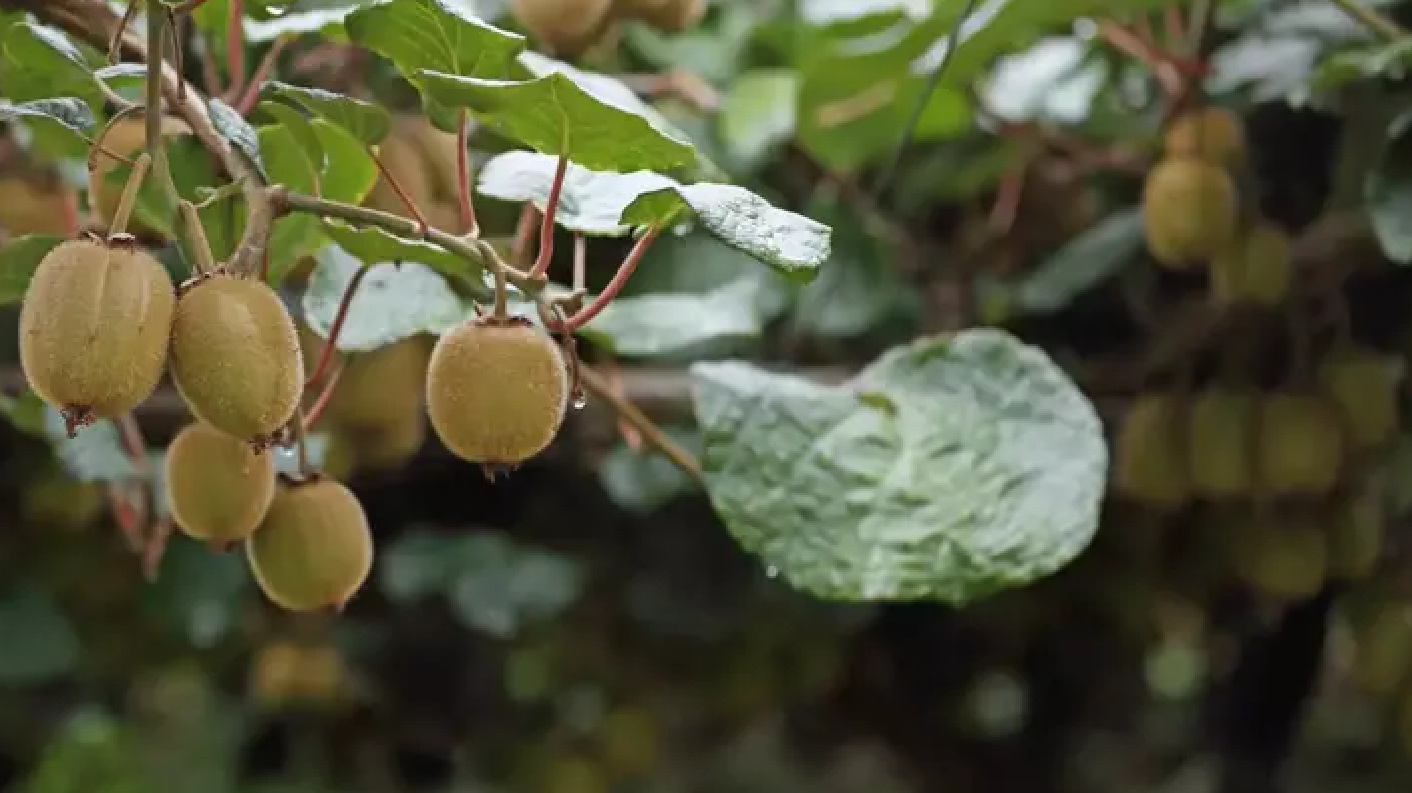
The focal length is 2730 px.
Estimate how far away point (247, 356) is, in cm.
85.3
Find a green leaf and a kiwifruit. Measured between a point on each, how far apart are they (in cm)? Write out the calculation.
Green leaf: at (907, 468), depth ~ 113.2 cm
Kiwifruit: at (96, 328), depth ~ 85.4 cm
Gap across the image ~ 30.9 cm
Depth gap = 113.2 - 85.4 = 27.8 cm
Distance = sqrt(gap across the image**2 + depth gap**2) = sqrt(30.9**2 + 27.8**2) = 41.6 cm
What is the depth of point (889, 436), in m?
1.155
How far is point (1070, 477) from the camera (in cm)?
110.4
